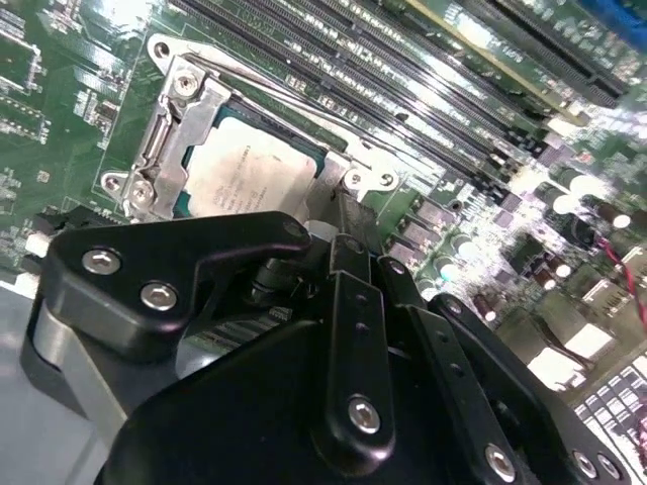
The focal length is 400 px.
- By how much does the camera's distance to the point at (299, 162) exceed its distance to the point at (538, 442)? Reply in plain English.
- The depth gap between the point at (538, 442) and the farther point at (299, 162) is 62 millimeters.
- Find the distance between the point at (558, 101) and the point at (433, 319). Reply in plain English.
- In the real scene, the point at (558, 101) and the point at (433, 319) are separated by 104 millimeters, point to point.
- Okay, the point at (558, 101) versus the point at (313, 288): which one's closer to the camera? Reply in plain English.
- Between the point at (558, 101) and the point at (313, 288), the one closer to the camera is the point at (313, 288).
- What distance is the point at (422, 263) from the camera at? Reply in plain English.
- From where the picture was taken, the point at (422, 263) is about 181 millimeters away.
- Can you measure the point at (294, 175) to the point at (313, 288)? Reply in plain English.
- Straight-line distance, the point at (294, 175) to the point at (313, 288): 55 millimeters.
